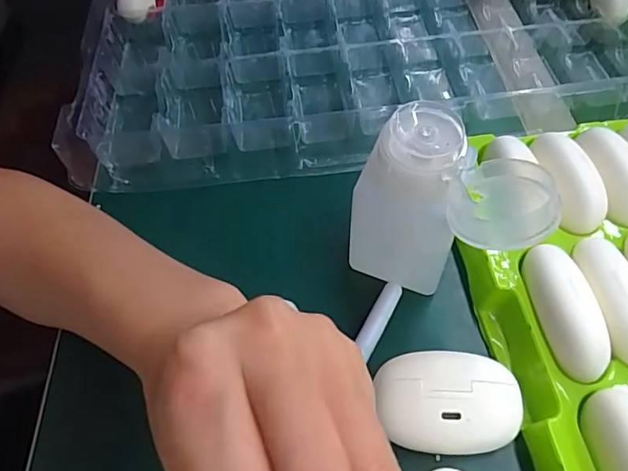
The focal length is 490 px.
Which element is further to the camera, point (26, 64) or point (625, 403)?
point (26, 64)

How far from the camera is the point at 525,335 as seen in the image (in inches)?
9.44

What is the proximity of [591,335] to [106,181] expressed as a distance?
282mm

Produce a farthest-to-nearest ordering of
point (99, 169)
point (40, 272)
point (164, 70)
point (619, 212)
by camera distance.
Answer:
1. point (164, 70)
2. point (99, 169)
3. point (619, 212)
4. point (40, 272)

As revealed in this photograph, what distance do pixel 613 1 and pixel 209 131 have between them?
0.34m

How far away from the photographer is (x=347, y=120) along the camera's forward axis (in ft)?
1.08

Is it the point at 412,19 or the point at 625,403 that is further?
the point at 412,19

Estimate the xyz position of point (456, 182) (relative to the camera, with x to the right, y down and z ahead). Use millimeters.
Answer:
(60, -22, 198)

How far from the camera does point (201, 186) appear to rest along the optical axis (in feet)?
1.05

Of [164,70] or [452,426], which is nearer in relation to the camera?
[452,426]

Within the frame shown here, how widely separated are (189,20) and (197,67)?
71 millimetres

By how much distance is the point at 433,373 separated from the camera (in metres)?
0.24

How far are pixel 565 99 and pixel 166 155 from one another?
276 mm

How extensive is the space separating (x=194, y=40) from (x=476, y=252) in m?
0.30

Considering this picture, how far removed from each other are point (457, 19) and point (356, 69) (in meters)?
0.12

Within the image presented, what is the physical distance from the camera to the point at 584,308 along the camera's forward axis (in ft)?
0.72

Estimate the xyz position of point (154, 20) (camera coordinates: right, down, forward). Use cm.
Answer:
(-12.7, -17.4, 39.6)

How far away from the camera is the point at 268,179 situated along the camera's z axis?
31.8cm

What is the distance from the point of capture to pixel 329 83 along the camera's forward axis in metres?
0.37

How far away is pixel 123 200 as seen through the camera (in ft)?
1.07

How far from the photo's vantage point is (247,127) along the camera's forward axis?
1.040ft

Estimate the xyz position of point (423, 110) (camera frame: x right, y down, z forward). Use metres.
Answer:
(0.050, -0.057, 0.214)

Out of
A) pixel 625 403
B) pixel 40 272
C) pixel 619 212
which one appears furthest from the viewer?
pixel 619 212
